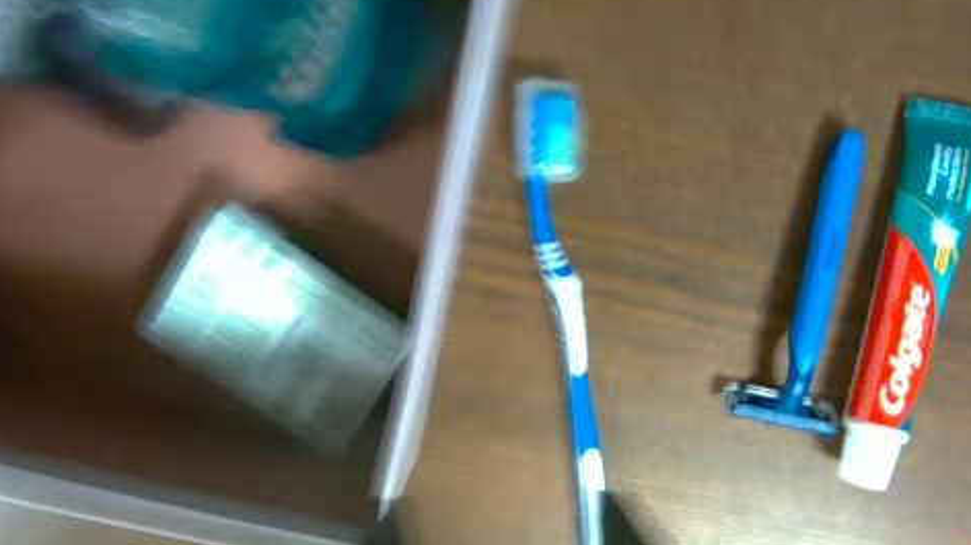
In a vertically flipped version of this photo, is the blue razor at x=784, y=406 on the left or right?
1. left 2. right

2. right

With image x growing to the right, if the target is the blue razor at x=784, y=406 and the gripper is at the toothbrush at x=552, y=138, is the error (target x minus gripper x) positive or negative?
1. positive 2. negative

1. positive

In pixel coordinates with the origin at the top-left and y increasing downward, which has the smaller y value: the blue razor at x=784, y=406 or the toothbrush at x=552, y=138?
1. the toothbrush 2. the blue razor

1. the toothbrush

